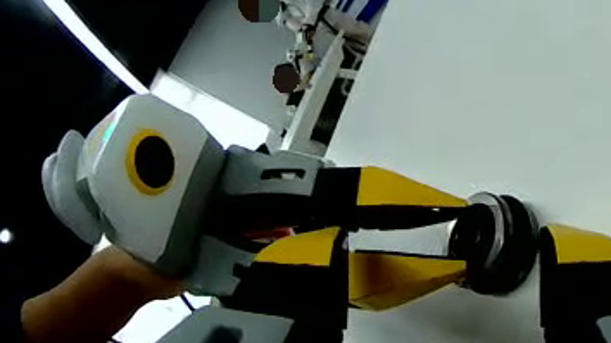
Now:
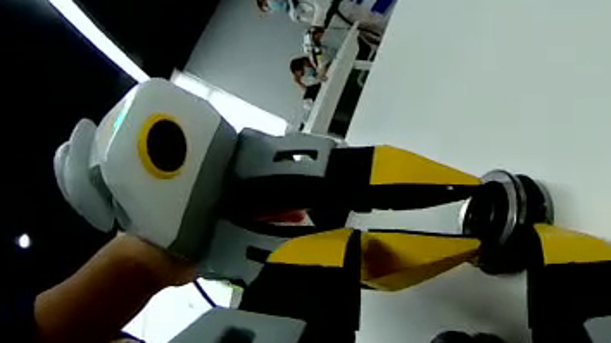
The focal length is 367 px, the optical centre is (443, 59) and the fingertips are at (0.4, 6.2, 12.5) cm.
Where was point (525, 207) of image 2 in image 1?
[512, 228]
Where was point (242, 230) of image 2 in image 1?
[229, 246]
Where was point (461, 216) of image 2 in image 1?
[447, 237]
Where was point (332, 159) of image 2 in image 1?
[319, 178]
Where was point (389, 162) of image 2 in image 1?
[375, 183]
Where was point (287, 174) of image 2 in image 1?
[274, 193]
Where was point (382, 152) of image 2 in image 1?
[369, 173]
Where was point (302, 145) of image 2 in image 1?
[290, 164]
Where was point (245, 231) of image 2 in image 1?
[232, 248]
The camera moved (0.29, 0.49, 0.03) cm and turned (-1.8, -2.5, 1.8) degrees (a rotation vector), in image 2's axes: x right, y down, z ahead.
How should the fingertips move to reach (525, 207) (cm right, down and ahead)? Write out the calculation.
Same point in image 1: (512, 228)
Lens distortion: too large to triangulate
Estimated depth ≈ 12.6 cm
Right of the camera ≈ 3.0 cm
Down from the camera ≈ 5.5 cm
Offset = (right, down, depth) − fingertips = (3.0, 5.5, 12.6) − (0.4, 6.2, 12.5) = (2.6, -0.7, 0.1) cm
Would the fingertips close on that exact spot? maybe
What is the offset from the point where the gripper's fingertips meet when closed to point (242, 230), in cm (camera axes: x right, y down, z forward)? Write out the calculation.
Same point in image 1: (229, 246)
Lens distortion: too large to triangulate
Estimated depth ≈ 13.1 cm
Right of the camera ≈ -8.9 cm
Down from the camera ≈ 7.5 cm
Offset = (right, down, depth) − fingertips = (-8.9, 7.5, 13.1) − (0.4, 6.2, 12.5) = (-9.3, 1.3, 0.6) cm
Would the fingertips close on that exact spot? no
